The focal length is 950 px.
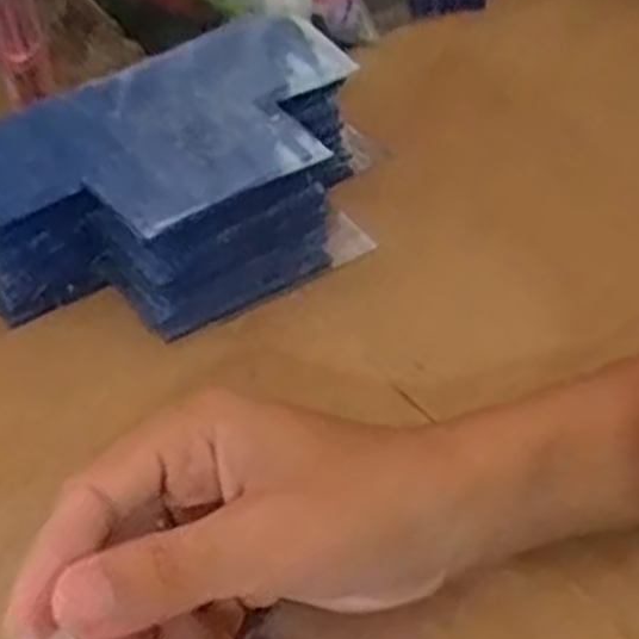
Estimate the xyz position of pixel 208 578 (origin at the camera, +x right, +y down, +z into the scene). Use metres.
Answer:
(-0.029, 0.069, 0.255)

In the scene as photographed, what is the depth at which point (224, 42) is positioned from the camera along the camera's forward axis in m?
0.457

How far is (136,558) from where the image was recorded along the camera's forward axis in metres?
0.252

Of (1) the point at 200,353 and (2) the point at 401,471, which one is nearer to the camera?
(2) the point at 401,471

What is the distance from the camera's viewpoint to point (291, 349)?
0.385 metres

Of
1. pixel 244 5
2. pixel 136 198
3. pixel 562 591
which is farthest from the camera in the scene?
pixel 244 5

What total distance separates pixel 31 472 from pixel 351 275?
15.7cm

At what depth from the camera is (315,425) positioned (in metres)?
0.282

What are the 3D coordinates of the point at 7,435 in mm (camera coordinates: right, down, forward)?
(-116, 43, 360)

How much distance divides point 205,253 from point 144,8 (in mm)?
241

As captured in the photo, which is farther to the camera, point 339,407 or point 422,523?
point 339,407

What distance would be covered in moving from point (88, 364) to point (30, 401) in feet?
0.085

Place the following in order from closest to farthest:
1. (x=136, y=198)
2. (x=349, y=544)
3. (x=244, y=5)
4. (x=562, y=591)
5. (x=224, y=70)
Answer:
(x=349, y=544) < (x=562, y=591) < (x=136, y=198) < (x=224, y=70) < (x=244, y=5)

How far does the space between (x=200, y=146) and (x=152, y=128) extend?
0.93 inches

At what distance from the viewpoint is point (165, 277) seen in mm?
378

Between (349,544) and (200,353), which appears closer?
(349,544)

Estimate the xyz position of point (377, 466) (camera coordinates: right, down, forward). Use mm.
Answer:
(17, 42, 271)

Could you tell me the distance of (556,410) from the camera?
0.966 ft

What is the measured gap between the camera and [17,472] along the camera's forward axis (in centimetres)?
35.0

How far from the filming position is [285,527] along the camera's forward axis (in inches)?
10.25

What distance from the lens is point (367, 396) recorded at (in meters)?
0.373

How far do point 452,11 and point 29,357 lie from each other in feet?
1.132

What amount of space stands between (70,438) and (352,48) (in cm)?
30.3
